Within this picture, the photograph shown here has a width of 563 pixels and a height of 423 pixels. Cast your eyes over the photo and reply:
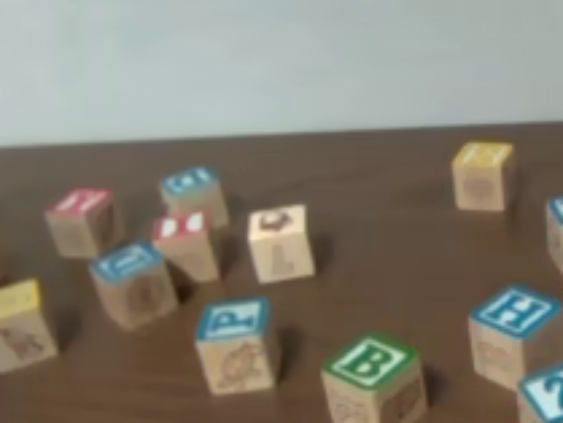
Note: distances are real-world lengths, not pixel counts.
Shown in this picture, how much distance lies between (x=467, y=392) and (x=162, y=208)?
284 millimetres

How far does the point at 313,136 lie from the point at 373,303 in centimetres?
23.5

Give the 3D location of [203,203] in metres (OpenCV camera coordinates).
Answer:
(-0.043, -0.004, 0.533)

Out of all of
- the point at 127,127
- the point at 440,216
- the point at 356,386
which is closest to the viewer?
the point at 356,386

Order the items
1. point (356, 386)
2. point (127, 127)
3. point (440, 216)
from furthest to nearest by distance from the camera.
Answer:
point (127, 127), point (440, 216), point (356, 386)

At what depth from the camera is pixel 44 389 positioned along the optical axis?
0.439m

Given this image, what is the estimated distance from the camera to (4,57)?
71.3cm

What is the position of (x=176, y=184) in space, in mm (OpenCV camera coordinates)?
(-59, -15, 541)

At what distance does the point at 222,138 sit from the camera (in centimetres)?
68.6

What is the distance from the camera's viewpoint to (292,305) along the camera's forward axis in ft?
1.491

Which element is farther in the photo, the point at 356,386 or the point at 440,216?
the point at 440,216

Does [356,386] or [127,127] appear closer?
[356,386]

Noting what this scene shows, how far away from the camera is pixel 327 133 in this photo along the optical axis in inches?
25.68

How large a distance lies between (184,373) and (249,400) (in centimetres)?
4.4

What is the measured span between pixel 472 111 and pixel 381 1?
0.323 feet

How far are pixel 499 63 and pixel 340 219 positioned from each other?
0.166 metres

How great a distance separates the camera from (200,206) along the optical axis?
0.533 meters

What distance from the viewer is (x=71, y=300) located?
0.511 m

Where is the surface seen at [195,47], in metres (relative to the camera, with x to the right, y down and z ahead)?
(-0.057, -0.117, 0.657)

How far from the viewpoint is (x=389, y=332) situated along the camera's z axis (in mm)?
416

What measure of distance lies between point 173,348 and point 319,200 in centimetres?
15.5

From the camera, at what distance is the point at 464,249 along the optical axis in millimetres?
466
